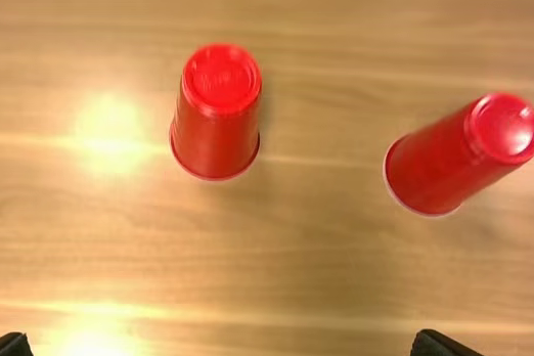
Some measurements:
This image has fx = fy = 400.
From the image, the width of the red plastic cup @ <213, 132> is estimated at 6.8 centimetres.
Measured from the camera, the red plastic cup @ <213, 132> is 32.5 centimetres away.
